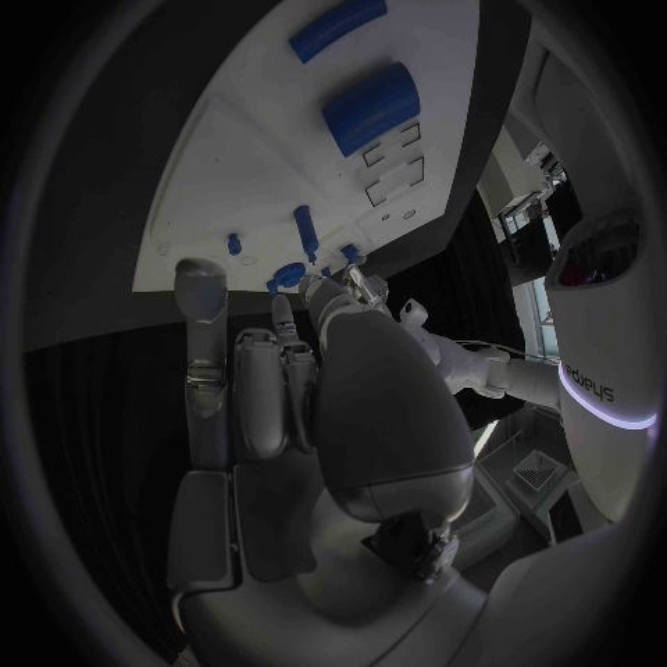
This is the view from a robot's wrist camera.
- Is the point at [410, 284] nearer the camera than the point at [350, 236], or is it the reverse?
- The point at [350, 236].
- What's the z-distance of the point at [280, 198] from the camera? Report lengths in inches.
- 5.8 inches.
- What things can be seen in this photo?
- A grey robot hand, a white board-like surface, several blue parts, a white robot body with a glowing strip, and dark curtain-like cloth.
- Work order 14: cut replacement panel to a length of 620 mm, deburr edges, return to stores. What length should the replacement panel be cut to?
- 620 mm
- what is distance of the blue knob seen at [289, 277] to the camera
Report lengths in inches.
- 12.8 inches.
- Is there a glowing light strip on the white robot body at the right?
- Yes, a pale purple-white strip glows on it.
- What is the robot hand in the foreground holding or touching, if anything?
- Its fingers reach toward the small blue parts by the white surface, but it isn't clear whether it is touching any of them.
